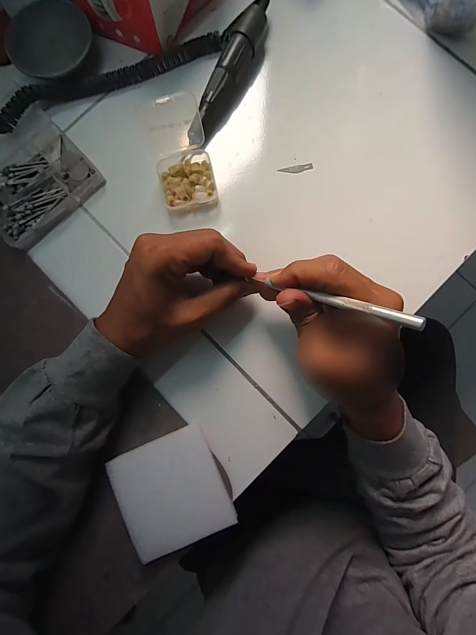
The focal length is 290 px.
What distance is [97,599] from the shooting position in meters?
0.270

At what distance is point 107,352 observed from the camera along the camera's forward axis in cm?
23.9

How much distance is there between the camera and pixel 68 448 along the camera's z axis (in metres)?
0.233

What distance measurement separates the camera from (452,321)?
1.031 meters

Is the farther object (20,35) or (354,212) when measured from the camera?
(354,212)

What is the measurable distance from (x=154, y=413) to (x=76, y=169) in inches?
10.62

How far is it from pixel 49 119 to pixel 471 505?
4.633ft

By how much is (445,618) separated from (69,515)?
0.342 metres

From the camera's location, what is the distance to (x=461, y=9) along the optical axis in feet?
0.943

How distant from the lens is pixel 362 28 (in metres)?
0.417

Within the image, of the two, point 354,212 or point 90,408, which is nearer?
point 90,408

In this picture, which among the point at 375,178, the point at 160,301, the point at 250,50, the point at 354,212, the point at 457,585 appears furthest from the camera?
the point at 354,212

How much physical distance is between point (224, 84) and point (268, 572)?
0.499 meters

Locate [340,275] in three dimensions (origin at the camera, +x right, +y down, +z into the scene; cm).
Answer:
(6.7, -2.7, 19.2)

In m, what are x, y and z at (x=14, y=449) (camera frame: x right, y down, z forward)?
(-0.170, 0.100, 0.224)

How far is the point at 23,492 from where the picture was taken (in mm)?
223

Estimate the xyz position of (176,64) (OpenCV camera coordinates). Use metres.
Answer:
(-0.068, -0.278, 0.324)

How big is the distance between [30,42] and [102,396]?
1.265 ft

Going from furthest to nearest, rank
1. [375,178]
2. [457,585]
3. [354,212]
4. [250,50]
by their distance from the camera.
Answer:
[354,212] → [375,178] → [250,50] → [457,585]

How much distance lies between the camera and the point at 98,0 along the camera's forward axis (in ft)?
0.965

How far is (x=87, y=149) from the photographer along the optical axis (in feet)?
1.112

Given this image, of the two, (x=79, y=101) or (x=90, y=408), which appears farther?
(x=79, y=101)

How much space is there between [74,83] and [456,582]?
2.025ft
